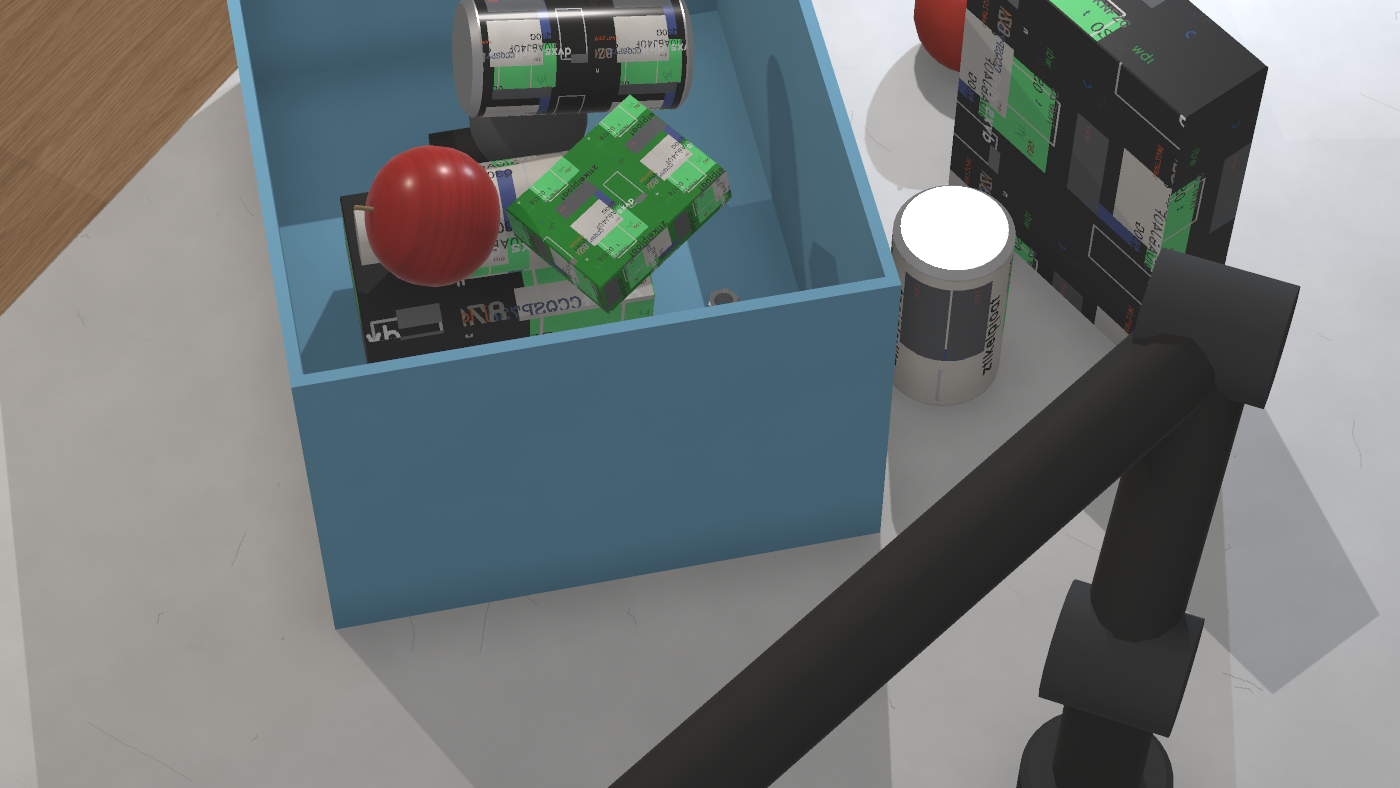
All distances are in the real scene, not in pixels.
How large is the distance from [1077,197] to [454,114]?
1.284 feet

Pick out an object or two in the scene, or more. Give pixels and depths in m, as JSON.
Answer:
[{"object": "can", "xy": [570, 55], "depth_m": 1.659}]

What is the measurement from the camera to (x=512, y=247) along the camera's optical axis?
165.9 cm

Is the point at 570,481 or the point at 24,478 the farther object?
the point at 24,478

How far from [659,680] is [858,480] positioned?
0.15 metres

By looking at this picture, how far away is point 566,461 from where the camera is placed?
1576 mm

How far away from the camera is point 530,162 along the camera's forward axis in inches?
65.72

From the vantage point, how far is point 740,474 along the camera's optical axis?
161.9 centimetres

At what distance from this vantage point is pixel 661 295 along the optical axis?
1.79 m

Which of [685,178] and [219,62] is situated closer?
[685,178]

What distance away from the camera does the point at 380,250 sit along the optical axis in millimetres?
1595

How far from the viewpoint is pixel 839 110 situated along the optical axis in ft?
5.19

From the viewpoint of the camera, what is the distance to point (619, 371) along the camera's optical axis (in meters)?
1.52

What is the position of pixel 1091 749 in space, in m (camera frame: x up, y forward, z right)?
(-0.173, 1.509, 0.191)

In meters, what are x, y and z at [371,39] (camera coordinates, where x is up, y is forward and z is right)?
(0.214, 1.872, -0.198)

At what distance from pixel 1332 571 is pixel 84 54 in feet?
5.08

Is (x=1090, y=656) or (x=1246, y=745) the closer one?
(x=1090, y=656)

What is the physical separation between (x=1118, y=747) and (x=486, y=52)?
0.50 m
